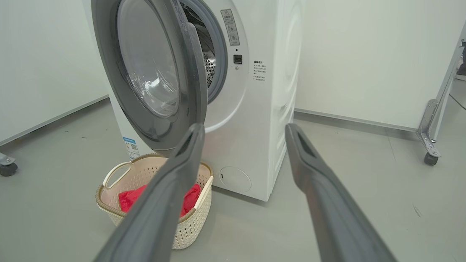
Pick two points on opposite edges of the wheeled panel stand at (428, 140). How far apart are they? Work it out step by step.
Physical size ≈ 24.7 cm
Edges: (427, 104), (430, 165)
Size in pixels = √((430 − 427)² + (165 − 104)²) = 61 px
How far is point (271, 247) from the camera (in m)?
0.527
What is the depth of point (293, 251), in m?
0.516
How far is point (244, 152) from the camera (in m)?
0.569
